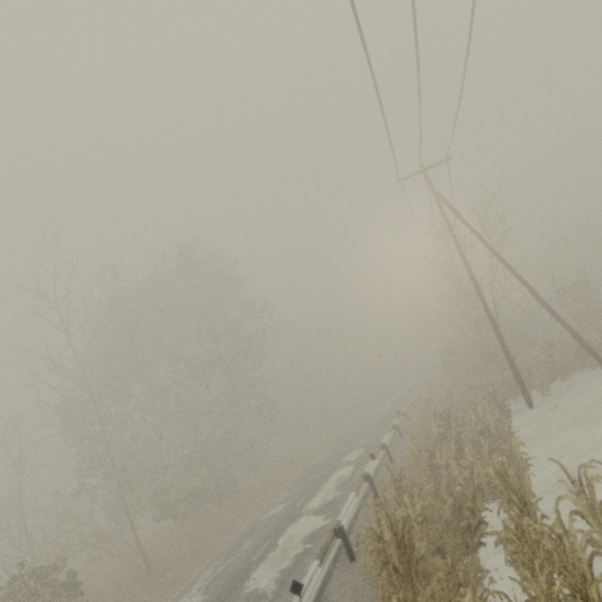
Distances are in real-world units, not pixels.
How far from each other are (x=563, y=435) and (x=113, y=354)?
1077 inches

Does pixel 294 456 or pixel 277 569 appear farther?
pixel 294 456

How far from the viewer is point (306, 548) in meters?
17.1

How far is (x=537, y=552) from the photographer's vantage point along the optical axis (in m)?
8.82

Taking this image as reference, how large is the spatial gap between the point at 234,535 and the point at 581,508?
19.5 m

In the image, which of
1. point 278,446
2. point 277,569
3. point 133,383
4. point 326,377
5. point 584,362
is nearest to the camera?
point 277,569

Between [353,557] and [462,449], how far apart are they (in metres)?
5.83

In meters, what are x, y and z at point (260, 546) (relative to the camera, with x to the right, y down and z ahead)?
(-1.28, 8.98, 20.13)

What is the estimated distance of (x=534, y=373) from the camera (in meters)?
23.4

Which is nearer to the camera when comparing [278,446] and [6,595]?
[6,595]

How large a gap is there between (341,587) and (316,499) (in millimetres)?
10162

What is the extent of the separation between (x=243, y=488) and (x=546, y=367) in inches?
964

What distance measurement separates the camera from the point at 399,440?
2870cm

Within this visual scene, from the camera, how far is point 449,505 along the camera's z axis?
37.5 feet

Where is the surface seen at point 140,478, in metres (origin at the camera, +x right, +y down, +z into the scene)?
(-7.92, 8.82, 28.13)

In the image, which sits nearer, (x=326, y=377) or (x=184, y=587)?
(x=184, y=587)

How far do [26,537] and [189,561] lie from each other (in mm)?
10444

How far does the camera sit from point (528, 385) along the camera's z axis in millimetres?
23663

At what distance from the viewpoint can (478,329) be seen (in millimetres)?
28728

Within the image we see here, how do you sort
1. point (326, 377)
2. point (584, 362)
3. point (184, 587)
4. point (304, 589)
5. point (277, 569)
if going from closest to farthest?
point (304, 589) → point (277, 569) → point (184, 587) → point (584, 362) → point (326, 377)

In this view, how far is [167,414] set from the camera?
1317 inches
